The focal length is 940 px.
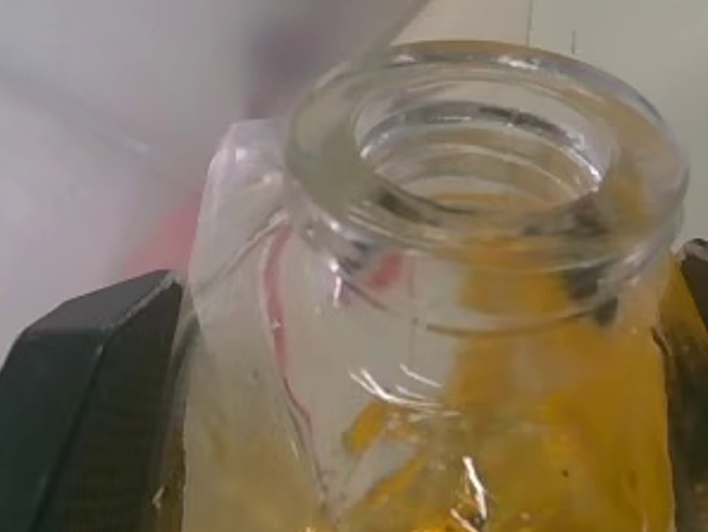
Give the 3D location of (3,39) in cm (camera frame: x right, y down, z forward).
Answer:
(-14.8, -9.5, 39.5)

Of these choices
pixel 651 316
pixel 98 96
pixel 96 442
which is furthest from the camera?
pixel 98 96

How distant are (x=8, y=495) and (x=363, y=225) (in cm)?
3.9

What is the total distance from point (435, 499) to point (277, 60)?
0.35 meters

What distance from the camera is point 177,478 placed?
8.6 centimetres

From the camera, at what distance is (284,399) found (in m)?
0.09

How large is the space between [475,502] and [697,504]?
0.81 inches

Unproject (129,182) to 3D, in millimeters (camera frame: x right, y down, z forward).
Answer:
(-91, -33, 385)

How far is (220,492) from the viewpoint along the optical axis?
0.09m

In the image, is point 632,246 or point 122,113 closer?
point 632,246

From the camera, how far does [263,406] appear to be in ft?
0.30

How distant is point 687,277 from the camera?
0.287ft

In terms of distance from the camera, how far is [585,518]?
0.08 m

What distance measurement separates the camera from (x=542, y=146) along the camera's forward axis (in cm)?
9.7

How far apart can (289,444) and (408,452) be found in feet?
0.04

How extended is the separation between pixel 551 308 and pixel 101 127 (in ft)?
1.23

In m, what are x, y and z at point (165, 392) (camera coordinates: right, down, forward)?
(-0.017, 0.011, 0.085)

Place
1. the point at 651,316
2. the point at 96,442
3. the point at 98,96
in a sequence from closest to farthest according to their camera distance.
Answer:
the point at 96,442 → the point at 651,316 → the point at 98,96

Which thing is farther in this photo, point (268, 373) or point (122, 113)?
point (122, 113)

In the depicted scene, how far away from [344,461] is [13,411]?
0.03 m

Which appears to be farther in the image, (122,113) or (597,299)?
(122,113)

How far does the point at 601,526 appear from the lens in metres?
0.08

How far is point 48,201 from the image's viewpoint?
0.35 meters
